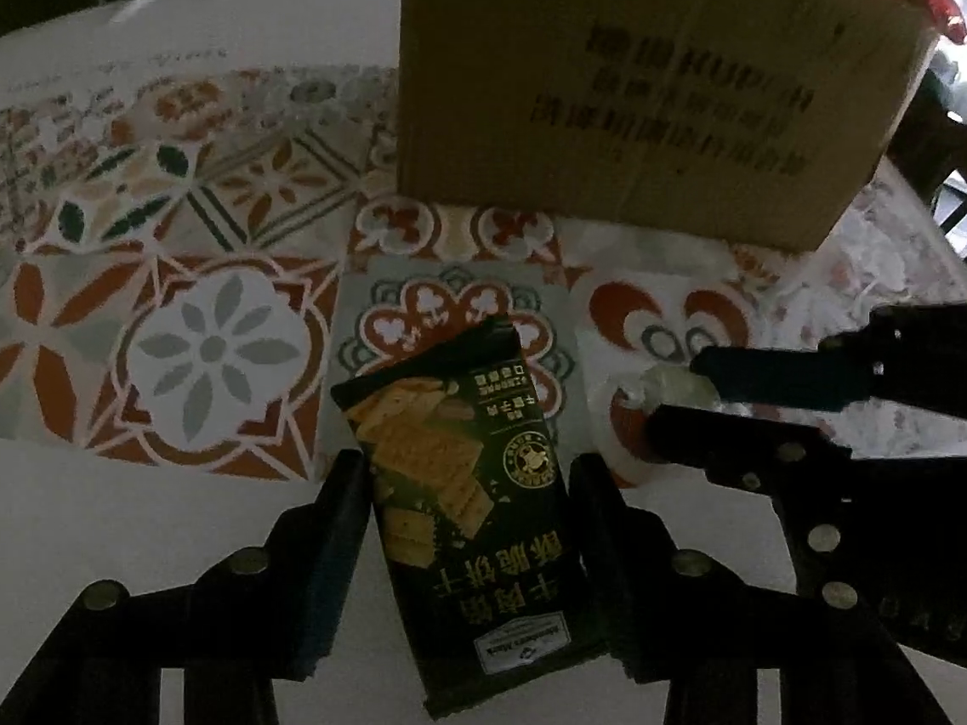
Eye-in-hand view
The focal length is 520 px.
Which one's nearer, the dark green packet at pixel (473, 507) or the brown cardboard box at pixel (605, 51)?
Looking at the dark green packet at pixel (473, 507) and the brown cardboard box at pixel (605, 51), the camera sits closer to the dark green packet.
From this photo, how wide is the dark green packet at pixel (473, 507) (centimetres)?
From the image, the width of the dark green packet at pixel (473, 507) is estimated at 4.3 cm.
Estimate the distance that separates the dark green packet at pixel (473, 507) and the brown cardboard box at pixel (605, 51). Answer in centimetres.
Measured point to point, the dark green packet at pixel (473, 507) and the brown cardboard box at pixel (605, 51) are 15.9 cm apart.
